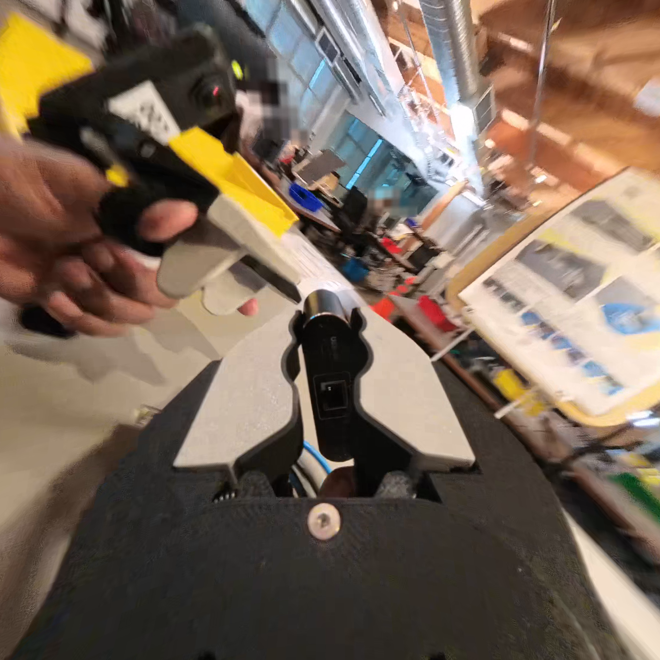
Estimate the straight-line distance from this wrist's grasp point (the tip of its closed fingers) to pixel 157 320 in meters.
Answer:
0.193

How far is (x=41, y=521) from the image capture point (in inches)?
5.09

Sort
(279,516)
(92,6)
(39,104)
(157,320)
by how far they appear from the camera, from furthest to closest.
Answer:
(92,6) > (157,320) > (39,104) > (279,516)

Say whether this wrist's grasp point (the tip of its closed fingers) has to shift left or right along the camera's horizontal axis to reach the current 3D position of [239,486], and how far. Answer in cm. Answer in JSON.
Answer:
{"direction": "left", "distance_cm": 1.8}

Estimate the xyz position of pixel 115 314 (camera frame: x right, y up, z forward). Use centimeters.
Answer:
(-12.7, 0.9, 16.3)

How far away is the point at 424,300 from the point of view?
2.141 metres

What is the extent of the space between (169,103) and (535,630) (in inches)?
10.42

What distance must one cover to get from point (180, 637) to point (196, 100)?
251 mm

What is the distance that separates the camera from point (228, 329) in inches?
12.14

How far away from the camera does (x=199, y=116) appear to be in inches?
7.62

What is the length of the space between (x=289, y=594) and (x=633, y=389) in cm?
58.7

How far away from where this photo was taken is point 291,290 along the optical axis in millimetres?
214

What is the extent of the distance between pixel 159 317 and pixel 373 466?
259mm

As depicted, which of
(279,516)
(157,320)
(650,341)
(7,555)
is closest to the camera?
(279,516)

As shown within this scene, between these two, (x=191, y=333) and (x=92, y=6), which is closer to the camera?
(x=191, y=333)

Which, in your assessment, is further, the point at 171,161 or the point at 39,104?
the point at 39,104

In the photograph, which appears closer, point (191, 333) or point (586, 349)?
point (191, 333)

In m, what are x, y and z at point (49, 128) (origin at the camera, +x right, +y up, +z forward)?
(-0.157, 0.113, 0.155)

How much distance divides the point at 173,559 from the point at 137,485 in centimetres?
2.1

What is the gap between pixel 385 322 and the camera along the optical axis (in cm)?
11.5

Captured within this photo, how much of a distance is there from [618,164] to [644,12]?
4.684ft

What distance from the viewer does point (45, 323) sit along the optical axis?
160 millimetres

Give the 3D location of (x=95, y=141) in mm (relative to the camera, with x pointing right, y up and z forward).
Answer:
(-124, 100, 146)

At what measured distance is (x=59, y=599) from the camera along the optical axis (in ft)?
0.145

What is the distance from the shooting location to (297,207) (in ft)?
7.416

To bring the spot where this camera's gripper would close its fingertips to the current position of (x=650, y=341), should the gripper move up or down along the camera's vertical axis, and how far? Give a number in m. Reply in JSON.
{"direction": "down", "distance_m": 0.025}

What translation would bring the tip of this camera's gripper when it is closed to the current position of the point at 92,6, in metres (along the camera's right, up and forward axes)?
(-2.223, 3.031, 2.454)
